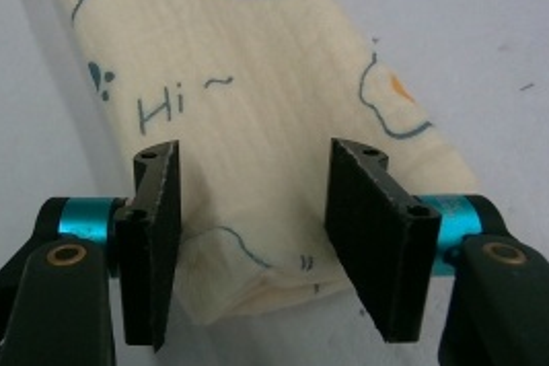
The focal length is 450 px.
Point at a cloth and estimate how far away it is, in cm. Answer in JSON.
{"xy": [235, 68], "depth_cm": 12.3}
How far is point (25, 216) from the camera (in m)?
0.121
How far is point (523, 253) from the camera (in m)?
0.065
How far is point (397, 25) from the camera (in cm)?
14.2
